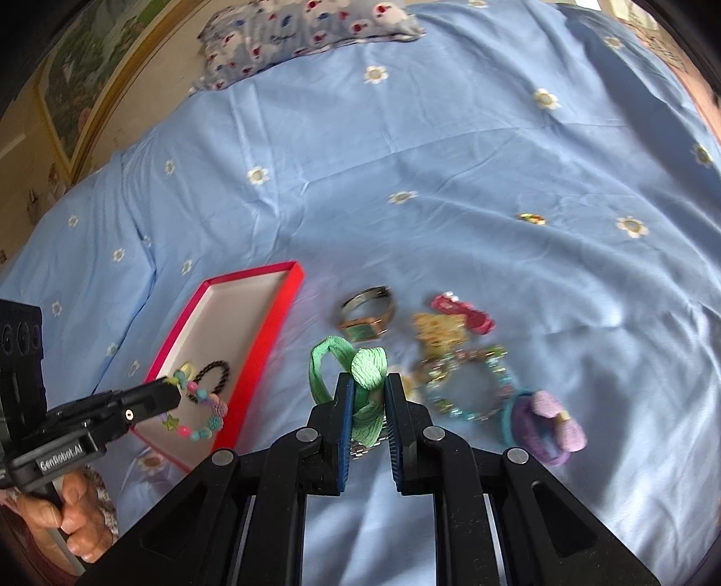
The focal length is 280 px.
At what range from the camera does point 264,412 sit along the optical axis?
0.772 ft

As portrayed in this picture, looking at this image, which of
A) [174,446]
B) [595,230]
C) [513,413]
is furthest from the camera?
[174,446]

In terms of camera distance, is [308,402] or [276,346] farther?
[276,346]

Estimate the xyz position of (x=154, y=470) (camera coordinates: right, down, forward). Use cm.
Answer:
(-26.1, 19.9, 22.0)

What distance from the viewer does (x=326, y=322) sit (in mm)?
296

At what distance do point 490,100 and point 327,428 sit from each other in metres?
0.54

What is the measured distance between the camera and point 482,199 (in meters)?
0.33

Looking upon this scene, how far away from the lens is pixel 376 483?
0.15 meters

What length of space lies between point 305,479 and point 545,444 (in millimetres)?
136

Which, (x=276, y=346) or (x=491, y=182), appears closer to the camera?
(x=276, y=346)

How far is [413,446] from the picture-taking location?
2.99 inches

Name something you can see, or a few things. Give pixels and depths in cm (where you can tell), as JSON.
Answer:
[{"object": "pink clip", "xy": [465, 309], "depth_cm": 22.4}, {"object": "beaded bracelet", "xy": [468, 383]}, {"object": "purple hair tie", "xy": [545, 426]}, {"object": "small gold ring", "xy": [532, 219]}, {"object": "green hair tie", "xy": [367, 368]}, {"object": "watch", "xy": [367, 315]}]

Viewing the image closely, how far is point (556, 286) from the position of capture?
0.649 ft

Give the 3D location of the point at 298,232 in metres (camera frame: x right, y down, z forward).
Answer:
(-0.119, -0.132, 0.458)

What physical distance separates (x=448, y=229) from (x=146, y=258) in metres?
0.91

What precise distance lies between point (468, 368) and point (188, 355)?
37.7cm

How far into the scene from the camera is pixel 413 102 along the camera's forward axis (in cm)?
40.5

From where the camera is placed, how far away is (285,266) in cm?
36.8
